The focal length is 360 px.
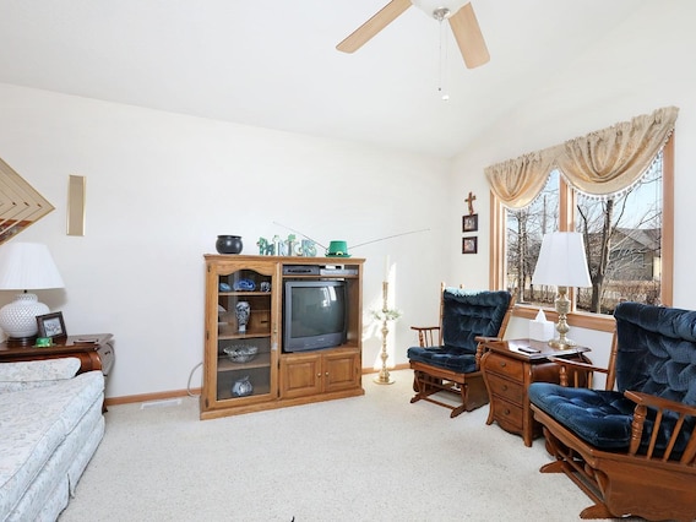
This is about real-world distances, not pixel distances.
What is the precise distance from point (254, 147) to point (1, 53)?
1.89 meters

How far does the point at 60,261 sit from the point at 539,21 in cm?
439

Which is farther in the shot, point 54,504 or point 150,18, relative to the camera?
point 150,18

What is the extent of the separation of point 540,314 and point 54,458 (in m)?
3.51

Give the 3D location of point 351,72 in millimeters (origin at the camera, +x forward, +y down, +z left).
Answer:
(3188, -1648, -33)

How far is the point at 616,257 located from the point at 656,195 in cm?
56

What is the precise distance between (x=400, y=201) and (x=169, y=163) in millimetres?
2532

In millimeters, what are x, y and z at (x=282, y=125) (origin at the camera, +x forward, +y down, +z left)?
(3792, -1399, 670)

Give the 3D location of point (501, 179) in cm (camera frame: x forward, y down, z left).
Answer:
(384, -87, -166)

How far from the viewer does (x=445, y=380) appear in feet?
11.5

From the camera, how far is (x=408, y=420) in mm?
2994

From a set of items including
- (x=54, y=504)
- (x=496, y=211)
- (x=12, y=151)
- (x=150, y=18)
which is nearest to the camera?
(x=54, y=504)

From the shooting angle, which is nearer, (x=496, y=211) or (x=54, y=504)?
(x=54, y=504)

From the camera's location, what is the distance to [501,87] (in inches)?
137

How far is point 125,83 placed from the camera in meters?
3.09

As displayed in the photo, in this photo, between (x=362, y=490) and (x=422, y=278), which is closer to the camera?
(x=362, y=490)

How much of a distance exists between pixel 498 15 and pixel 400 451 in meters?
3.28

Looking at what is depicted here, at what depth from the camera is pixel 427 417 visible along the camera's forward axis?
3.07 meters

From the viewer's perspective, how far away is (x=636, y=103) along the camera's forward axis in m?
2.74

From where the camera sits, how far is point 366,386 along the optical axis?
386cm

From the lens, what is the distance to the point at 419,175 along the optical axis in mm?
4594

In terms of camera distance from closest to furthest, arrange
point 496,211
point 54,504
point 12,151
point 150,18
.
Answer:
point 54,504 < point 150,18 < point 12,151 < point 496,211

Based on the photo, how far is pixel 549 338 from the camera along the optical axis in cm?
312
